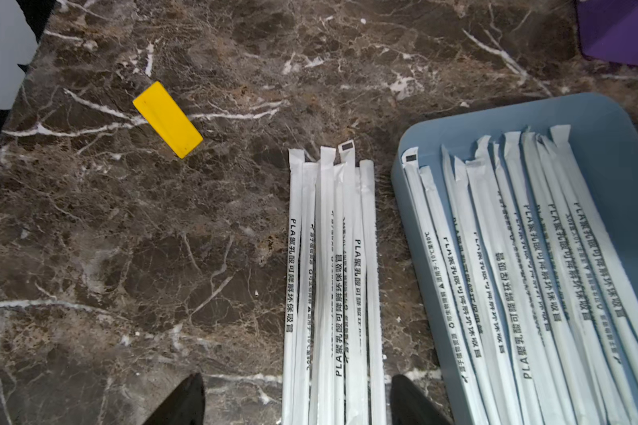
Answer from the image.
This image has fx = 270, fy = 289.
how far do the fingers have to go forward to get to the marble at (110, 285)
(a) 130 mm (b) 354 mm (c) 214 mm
a
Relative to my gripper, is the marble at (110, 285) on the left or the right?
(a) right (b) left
b
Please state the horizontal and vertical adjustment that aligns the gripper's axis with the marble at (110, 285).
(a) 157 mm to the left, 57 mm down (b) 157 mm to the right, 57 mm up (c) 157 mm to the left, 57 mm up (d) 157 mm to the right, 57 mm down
a
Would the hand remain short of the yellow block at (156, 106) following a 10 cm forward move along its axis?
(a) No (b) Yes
b
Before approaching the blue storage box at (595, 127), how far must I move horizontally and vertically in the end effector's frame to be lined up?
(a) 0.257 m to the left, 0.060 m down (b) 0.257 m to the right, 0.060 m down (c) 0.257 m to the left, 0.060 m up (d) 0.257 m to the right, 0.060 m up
d
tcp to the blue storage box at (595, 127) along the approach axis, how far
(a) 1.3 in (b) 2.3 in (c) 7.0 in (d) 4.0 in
c
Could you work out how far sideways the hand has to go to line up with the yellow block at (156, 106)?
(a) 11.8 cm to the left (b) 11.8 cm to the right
a
